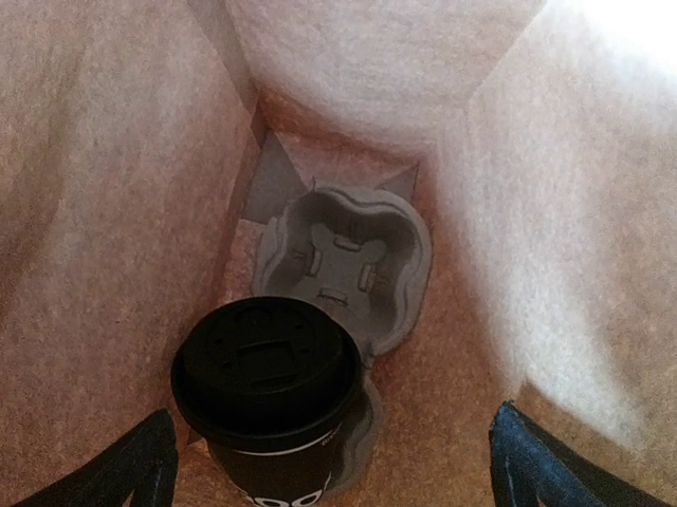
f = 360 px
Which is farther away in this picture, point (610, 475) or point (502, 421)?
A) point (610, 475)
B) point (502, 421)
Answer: B
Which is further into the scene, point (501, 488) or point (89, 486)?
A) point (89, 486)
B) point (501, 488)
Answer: B
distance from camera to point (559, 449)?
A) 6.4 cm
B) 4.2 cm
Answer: A
